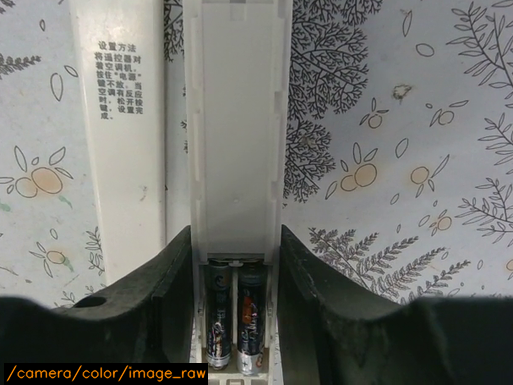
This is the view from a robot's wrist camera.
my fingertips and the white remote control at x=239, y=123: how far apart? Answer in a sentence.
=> Distance from the claw tips to the white remote control at x=239, y=123 is estimated at 5.6 cm.
